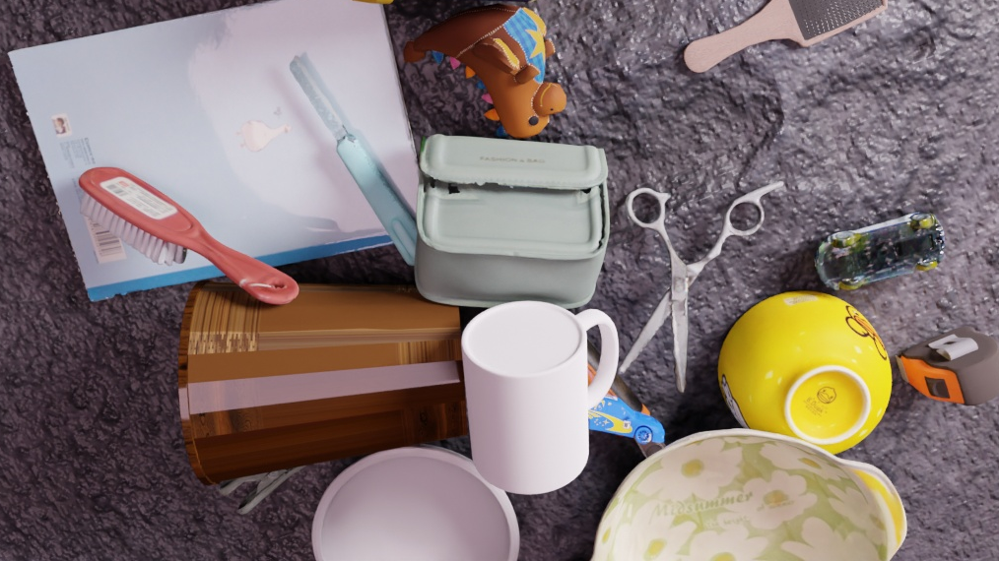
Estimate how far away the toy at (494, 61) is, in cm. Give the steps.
Edge pixels: (441, 22), (563, 111)
Real span across the line of sight ≈ 9.9 cm
Span in pixels = sqrt((563 - 441)^2 + (111 - 22)^2) = 151 px
Focal length ≈ 900 px
Distance = focal length * real span / span in pixels = 900 * 9.9 / 151 = 59.0 cm
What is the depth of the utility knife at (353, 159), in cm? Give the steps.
Edge pixels: (296, 56), (416, 249)
Real span across the line of sight ≈ 15.3 cm
Span in pixels = sqrt((416 - 296)^2 + (249 - 56)^2) = 227 px
Distance = focal length * real span / span in pixels = 900 * 15.3 / 227 = 60.7 cm
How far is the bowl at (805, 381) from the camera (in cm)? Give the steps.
Edge pixels: (718, 371), (892, 371)
Real span across the line of sight ≈ 12.1 cm
Span in pixels = 892 - 718 = 174 px
Distance = focal length * real span / span in pixels = 900 * 12.1 / 174 = 62.6 cm
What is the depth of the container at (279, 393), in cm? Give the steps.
Edge pixels: (178, 383), (463, 384)
Real span across the line of sight ≈ 18.9 cm
Span in pixels = sqrt((463 - 178)^2 + (384 - 383)^2) = 285 px
Distance = focal length * real span / span in pixels = 900 * 18.9 / 285 = 59.7 cm
